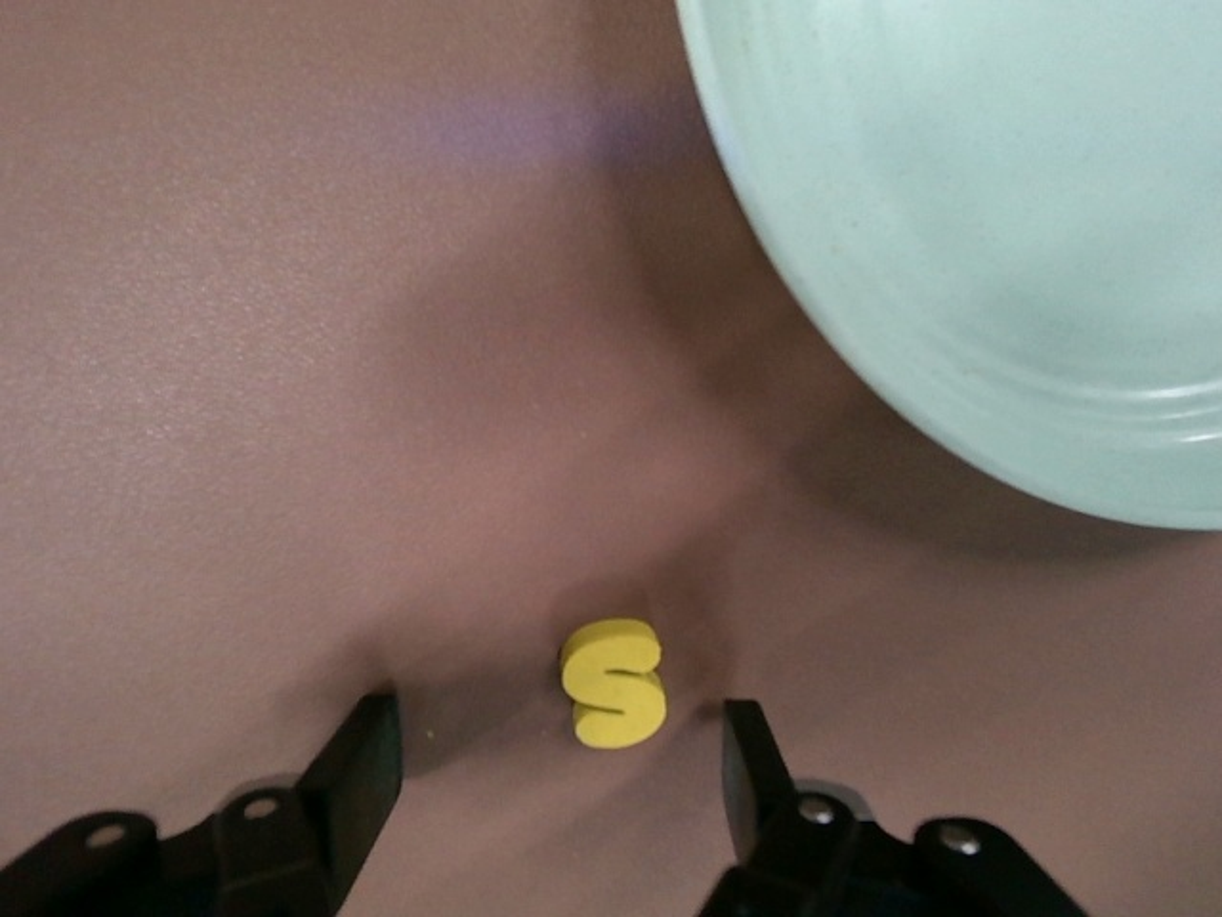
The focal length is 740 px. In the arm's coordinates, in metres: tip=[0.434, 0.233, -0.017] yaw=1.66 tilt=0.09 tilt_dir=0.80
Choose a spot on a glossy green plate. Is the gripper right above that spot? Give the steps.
Glossy green plate: at (978, 182)
Spot straight below the gripper: (567, 730)
Offset right in the image ≈ 0.076 m
Offset up in the image ≈ 0.113 m
Image right, in the arm's axes = (cos(yaw), sin(yaw)) = (cos(1.66), sin(1.66)) = (-0.089, 0.996)
Image up, in the arm's axes = (-sin(yaw), cos(yaw)) = (-0.996, -0.089)
Move = offset right × image right + offset up × image up = 0.076 × (-0.089, 0.996) + 0.113 × (-0.996, -0.089) = (-0.119, 0.066) m
Goal = tip + move = (0.434, 0.233) + (-0.119, 0.066) = (0.315, 0.299) m
Length of the move = √((-0.119)² + 0.066²) = 0.136 m
Lined up (within 0.02 m)? 0.136 ≥ 0.02, so no
